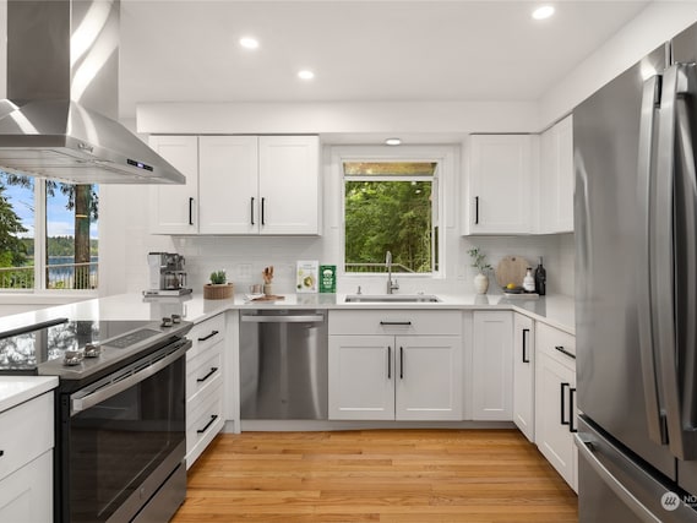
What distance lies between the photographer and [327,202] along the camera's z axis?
3.80 meters

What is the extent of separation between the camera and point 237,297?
356 cm

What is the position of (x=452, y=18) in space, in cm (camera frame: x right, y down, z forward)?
(53, -123, 217)

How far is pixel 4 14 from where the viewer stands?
2203 mm

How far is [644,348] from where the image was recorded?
1.02m

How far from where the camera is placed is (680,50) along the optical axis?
97cm

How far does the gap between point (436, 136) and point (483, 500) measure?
8.46 feet

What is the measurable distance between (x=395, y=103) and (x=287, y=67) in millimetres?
951

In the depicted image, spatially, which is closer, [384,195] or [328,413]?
[328,413]

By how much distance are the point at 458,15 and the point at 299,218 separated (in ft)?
6.01

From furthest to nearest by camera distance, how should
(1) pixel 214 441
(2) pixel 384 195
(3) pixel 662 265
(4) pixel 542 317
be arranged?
(2) pixel 384 195 > (1) pixel 214 441 > (4) pixel 542 317 > (3) pixel 662 265

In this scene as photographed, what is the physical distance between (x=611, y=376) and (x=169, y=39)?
2650 millimetres

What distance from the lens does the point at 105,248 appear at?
3760 mm

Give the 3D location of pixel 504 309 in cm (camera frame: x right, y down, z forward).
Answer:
(110, 34, 301)

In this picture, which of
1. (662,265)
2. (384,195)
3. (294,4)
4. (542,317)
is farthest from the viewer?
(384,195)

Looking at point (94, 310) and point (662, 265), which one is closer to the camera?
point (662, 265)

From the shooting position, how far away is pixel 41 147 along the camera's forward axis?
160cm

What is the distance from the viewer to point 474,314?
9.99ft

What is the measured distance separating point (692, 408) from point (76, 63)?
2.48 meters

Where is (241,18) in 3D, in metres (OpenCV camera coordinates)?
(-0.54, -1.24, 2.21)

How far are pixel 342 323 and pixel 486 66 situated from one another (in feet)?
6.39

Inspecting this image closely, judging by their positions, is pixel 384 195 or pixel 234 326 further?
pixel 384 195

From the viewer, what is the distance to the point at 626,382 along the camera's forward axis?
1172 mm
